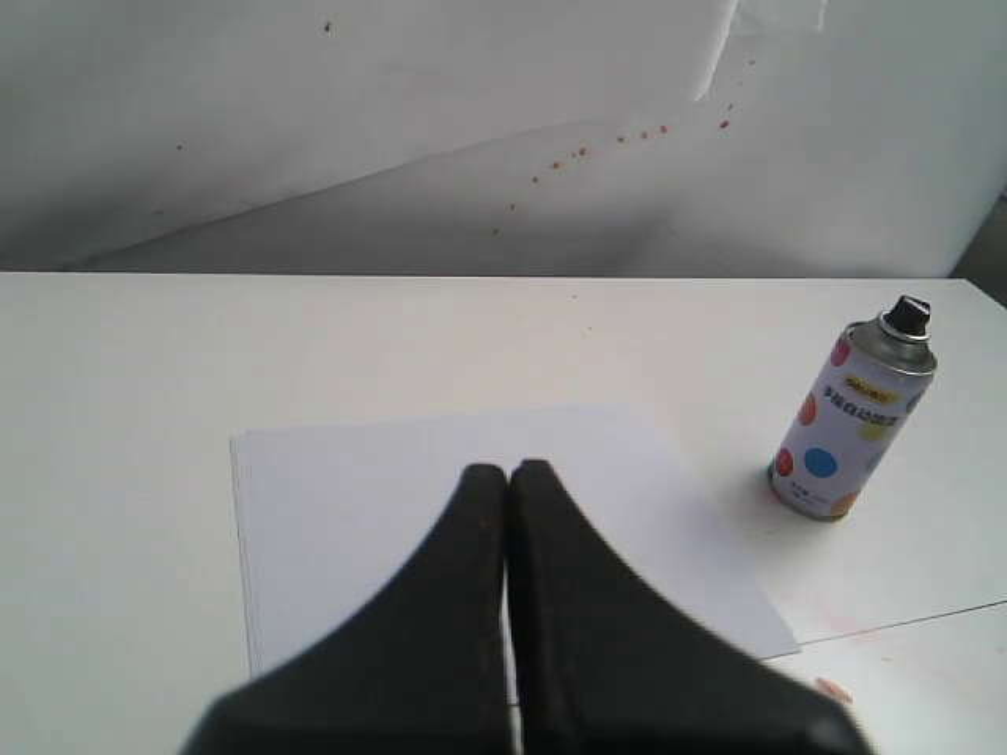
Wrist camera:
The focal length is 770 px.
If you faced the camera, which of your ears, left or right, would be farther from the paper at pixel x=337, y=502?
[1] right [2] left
[2]
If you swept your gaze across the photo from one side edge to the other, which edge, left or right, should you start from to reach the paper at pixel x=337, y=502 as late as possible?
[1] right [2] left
[1]
